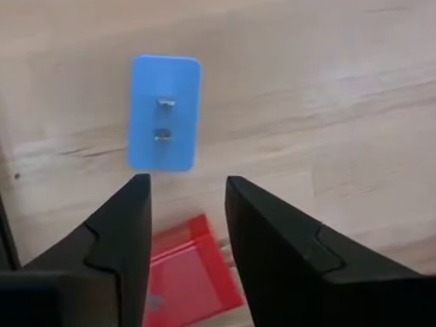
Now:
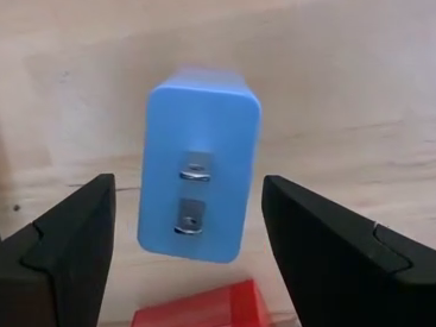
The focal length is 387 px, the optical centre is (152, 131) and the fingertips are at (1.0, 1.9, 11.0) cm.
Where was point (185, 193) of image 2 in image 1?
[157, 124]
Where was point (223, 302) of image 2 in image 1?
[186, 228]
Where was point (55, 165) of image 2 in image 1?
[48, 138]
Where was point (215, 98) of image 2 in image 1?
[173, 62]
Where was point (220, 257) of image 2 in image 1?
[181, 165]
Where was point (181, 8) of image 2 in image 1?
[139, 16]
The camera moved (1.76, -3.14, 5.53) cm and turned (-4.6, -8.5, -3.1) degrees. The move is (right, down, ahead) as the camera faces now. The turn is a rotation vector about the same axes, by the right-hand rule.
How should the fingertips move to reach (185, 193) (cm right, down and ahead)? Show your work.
Match in image 1: (157, 124)
Lens distortion: small
With the camera's turn undone = (157, 124) rotated by (4.6, 8.5, 3.1) degrees = (216, 94)
Parallax in y = 94 - 193 = -99 px
Pixels from centre = 94 - 131 = -37 px
Depth = (focal length * move down - pixels from centre * move ahead) / parallax = (387 * (-3.14) - (-37) * 5.53) / (-99) = (-1215.18 - (-204.61)) / (-99) = -1010.57 / (-99) = 10.2 cm
Right of the camera = (x - centre x) * depth / focal length = (185 - 152) * 10.2 / 387 = 0.9 cm
Down from the camera = (y - centre y) * depth / focal length = (193 - 131) * 10.2 / 387 = 1.6 cm
Offset = (right, down, depth) - fingertips = (0.9, 1.6, 10.2) - (1.0, 1.9, 11.0) = (-0.1, -0.3, -0.8) cm
Would closing now pinch that exact spot? yes
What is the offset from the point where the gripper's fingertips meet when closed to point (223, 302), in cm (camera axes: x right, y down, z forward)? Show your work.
Match in image 1: (186, 228)
Lens distortion: small
With the camera's turn undone = (186, 228) rotated by (4.6, 8.5, 3.1) degrees = (239, 201)
Parallax in y = 201 - 302 = -101 px
Pixels from centre = 201 - 131 = 70 px
Depth = (focal length * move down - pixels from centre * move ahead) / parallax = (387 * (-3.14) - 70 * 5.53) / (-101) = (-1215.18 - 387.1) / (-101) = -1602.28 / (-101) = 15.9 cm
Right of the camera = (x - centre x) * depth / focal length = (223 - 152) * 15.9 / 387 = 2.9 cm
Down from the camera = (y - centre y) * depth / focal length = (302 - 131) * 15.9 / 387 = 7.0 cm
Offset = (right, down, depth) - fingertips = (2.9, 7.0, 15.9) - (1.0, 1.9, 11.0) = (1.9, 5.1, 4.9) cm
Would closing now pinch that exact spot? no
